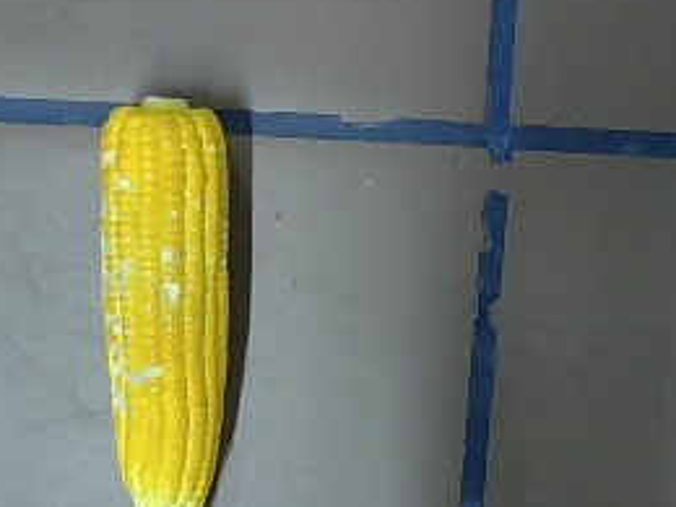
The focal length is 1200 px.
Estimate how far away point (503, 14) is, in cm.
46.6
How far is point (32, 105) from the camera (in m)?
0.48
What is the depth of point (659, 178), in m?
0.47
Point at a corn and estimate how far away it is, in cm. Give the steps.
Location: (165, 144)
Edge pixels: (106, 332), (228, 330)
Size in the image = √((228 − 106)² + (332 − 330)²) = 122 px
Physical size ≈ 4.7 cm
Distance = focal length × physical size ÷ size in the image = 1200 × 4.7 ÷ 122 = 46.2 cm
